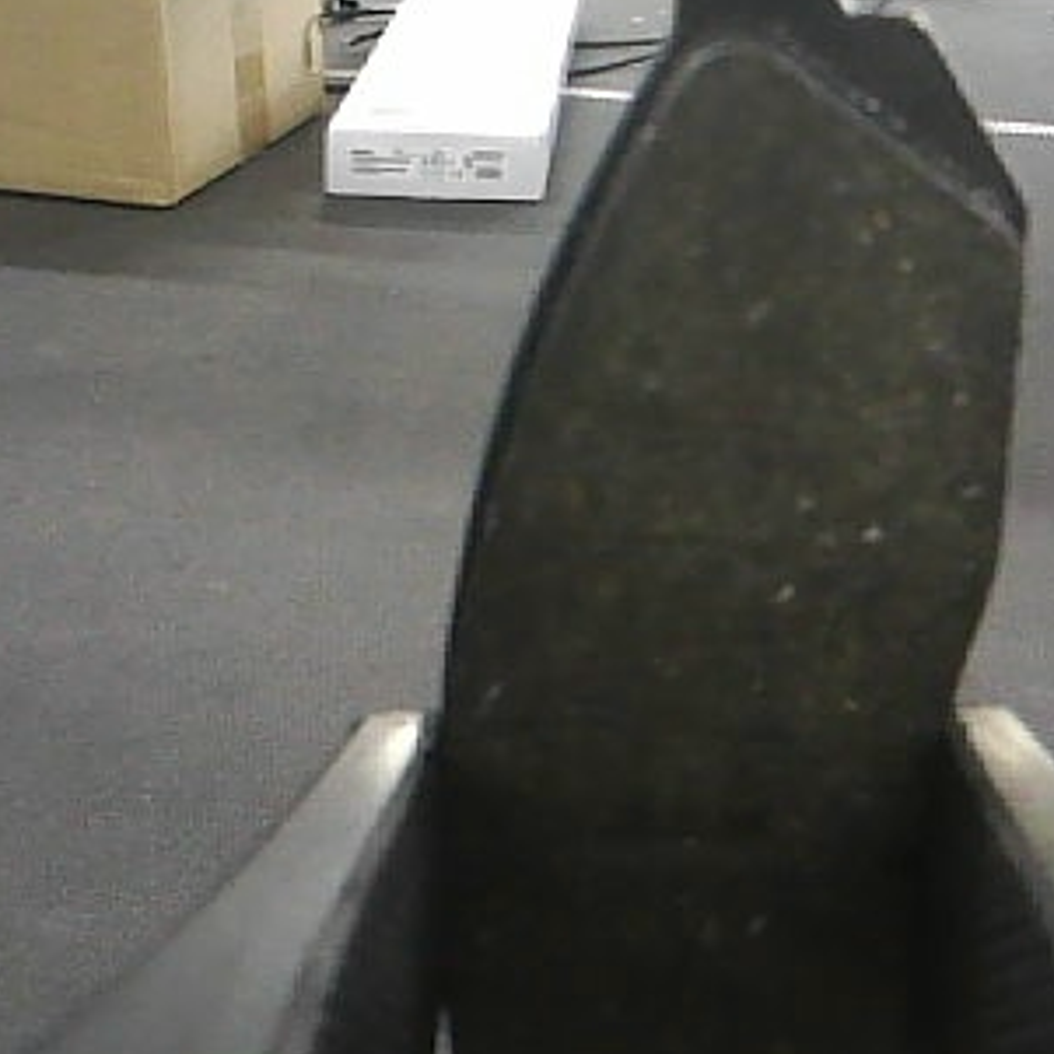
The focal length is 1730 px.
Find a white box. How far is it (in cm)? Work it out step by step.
Pixel: (446, 113)
Edge pixels: (361, 73), (561, 83)
Apparent span = sqrt((561 - 361)**2 + (83 - 73)**2) = 200 px
Actual span ~ 14.0 cm
Depth = focal length * actual span / apparent span = 1730 * 14.0 / 200 = 121.1 cm
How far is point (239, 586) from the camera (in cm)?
67.3
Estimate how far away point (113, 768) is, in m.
0.569
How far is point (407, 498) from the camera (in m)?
0.744
